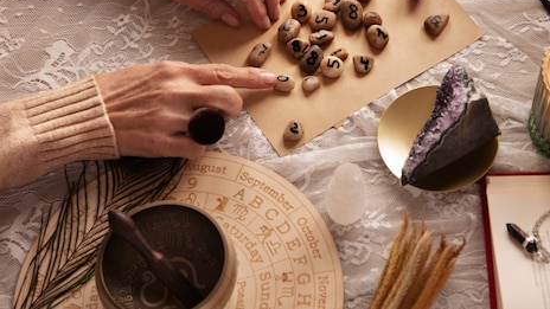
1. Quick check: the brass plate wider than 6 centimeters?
yes
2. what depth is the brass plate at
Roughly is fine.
119 centimeters
